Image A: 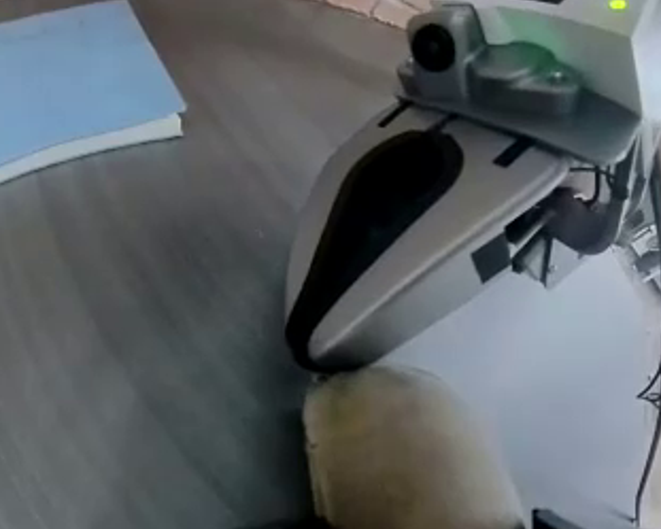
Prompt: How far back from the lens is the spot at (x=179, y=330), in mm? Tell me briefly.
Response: Estimated at 132 mm.

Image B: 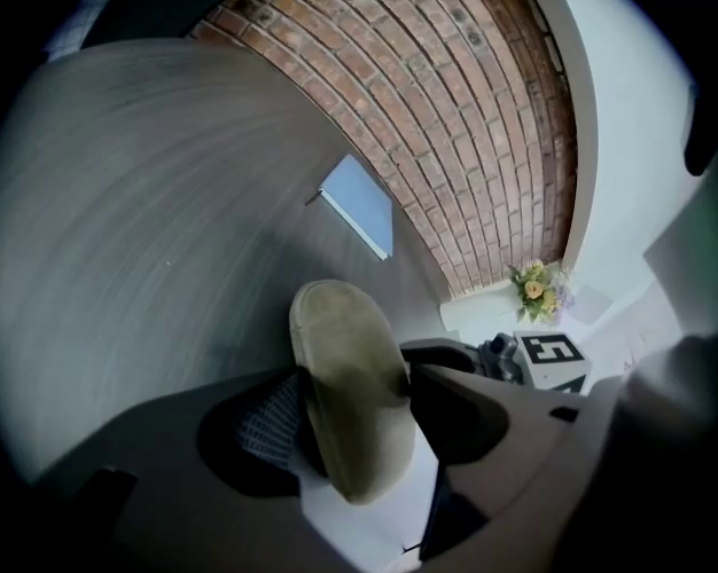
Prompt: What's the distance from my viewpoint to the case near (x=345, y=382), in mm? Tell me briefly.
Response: Looks like 77 mm.

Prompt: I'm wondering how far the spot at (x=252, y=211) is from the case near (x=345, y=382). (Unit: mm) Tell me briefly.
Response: Roughly 140 mm in a straight line.

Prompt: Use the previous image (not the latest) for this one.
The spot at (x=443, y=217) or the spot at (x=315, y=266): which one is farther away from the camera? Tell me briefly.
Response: It's the spot at (x=315, y=266).

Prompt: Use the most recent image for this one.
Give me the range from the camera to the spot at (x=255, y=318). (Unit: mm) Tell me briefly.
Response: Roughly 101 mm.

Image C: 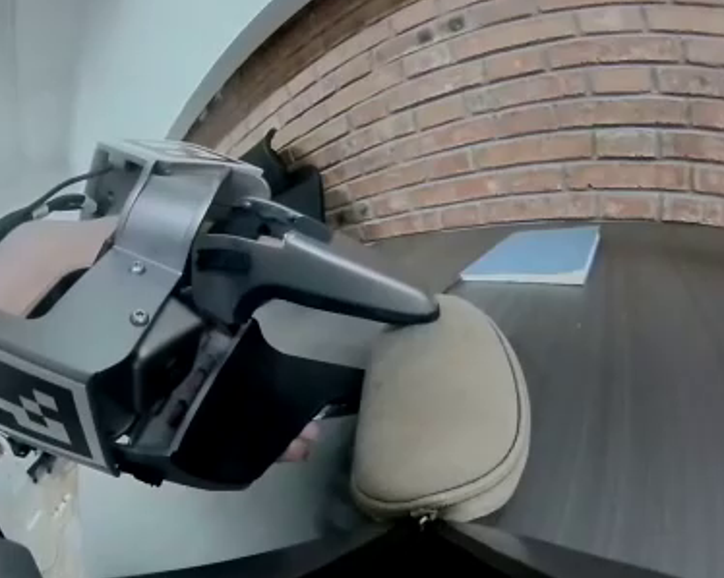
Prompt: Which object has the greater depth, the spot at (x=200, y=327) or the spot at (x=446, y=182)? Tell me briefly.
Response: The spot at (x=446, y=182), it's more distant.

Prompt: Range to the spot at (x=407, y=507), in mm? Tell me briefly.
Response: I'd say 90 mm.

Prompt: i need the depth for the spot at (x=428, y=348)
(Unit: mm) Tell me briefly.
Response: Depth: 120 mm.

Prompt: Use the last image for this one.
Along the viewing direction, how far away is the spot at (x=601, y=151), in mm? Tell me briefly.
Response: The camera is 434 mm from the spot at (x=601, y=151).

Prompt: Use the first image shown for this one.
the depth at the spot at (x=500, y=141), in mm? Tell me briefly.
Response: It's about 96 mm away.

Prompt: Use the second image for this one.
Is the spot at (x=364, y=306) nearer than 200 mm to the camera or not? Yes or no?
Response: Yes.

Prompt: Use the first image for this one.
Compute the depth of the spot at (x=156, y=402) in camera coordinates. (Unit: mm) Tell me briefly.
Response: Somewhere near 112 mm.

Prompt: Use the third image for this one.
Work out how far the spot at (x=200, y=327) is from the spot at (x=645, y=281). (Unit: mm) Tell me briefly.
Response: The distance is about 353 mm.

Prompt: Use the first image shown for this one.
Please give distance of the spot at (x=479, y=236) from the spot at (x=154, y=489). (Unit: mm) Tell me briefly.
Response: 133 mm or so.

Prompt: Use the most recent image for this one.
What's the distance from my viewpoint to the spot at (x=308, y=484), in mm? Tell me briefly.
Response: I'd say 142 mm.

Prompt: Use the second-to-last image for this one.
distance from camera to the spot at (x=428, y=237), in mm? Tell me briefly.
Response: Its depth is about 657 mm.

